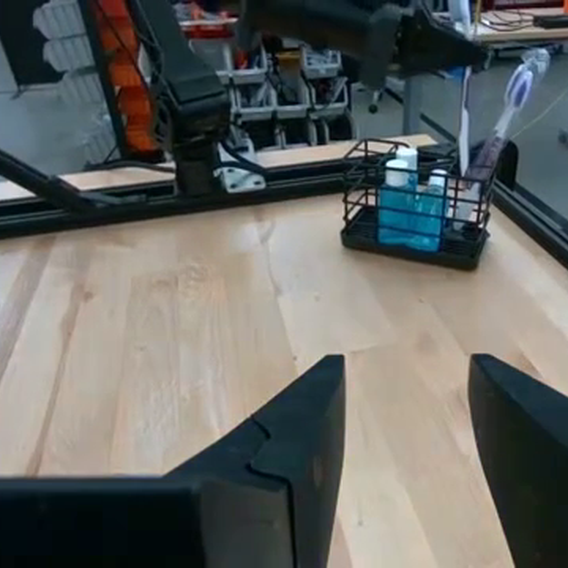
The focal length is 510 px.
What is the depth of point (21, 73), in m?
3.61
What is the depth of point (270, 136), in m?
2.34
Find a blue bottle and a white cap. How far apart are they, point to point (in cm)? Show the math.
Blue bottle: at (429, 204), depth ≈ 51.7 cm
White cap: at (395, 175), depth ≈ 51.7 cm
Offset in the image plane ≈ 4.6 cm
Depth offset = 51.7 - 51.7 = 0.0 cm
Distance = √(offset in the image plane² + depth offset²) = √(4.6² + 0.0²) = 4.6 cm
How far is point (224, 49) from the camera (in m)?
2.22
